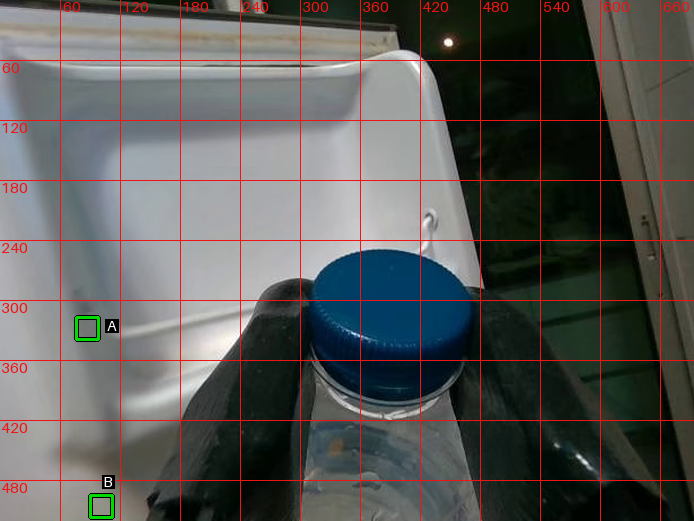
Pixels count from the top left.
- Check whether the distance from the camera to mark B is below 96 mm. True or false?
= false
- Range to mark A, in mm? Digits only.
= 202
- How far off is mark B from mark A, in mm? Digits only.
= 84
